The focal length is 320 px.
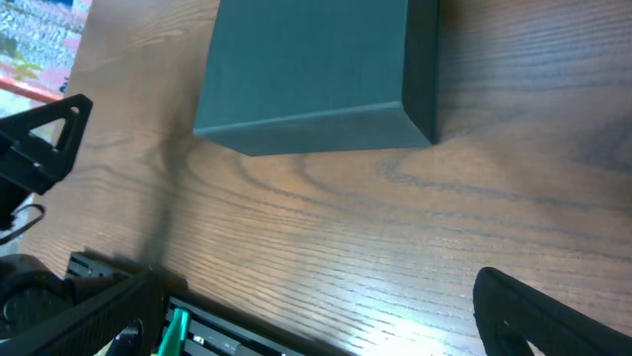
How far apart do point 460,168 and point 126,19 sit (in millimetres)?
742

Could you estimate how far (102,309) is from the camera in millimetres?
70

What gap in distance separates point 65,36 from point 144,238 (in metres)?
0.93

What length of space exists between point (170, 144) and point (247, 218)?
20.4 centimetres

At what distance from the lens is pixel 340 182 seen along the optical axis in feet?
0.98

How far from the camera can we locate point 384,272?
0.26 meters

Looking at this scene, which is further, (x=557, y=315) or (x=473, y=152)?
(x=473, y=152)

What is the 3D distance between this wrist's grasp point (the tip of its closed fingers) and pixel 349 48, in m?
0.17

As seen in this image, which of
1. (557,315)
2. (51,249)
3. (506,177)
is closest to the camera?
(557,315)

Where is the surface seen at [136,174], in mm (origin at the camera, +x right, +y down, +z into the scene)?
(-282, -3, 510)

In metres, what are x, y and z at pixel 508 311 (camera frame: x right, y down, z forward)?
(0.049, 0.034, 0.079)

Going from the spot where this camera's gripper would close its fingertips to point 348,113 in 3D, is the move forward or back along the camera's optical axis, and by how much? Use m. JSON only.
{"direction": "forward", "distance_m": 0.112}

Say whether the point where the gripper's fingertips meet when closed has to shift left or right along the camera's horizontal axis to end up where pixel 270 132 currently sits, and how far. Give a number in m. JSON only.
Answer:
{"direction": "left", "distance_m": 0.035}

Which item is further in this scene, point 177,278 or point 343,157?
point 177,278

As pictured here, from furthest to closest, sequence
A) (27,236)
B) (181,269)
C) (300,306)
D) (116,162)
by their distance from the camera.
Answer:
(27,236) > (116,162) > (181,269) > (300,306)

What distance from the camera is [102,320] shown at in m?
0.07

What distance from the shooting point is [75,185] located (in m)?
0.64

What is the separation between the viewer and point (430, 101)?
248 mm

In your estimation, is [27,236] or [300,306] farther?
[27,236]

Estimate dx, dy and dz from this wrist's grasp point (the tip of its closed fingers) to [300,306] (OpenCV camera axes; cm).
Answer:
(-1.1, 8.4, 19.9)

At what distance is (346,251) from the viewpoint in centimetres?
28.0

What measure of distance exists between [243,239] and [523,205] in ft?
0.86

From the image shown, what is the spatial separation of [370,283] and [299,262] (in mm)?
74

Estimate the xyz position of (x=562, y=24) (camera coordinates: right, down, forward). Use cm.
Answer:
(17.6, -10.8, 22.4)

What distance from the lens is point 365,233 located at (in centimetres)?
27.4

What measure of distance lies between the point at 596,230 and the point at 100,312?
249 millimetres

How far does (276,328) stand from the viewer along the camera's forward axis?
0.994 feet
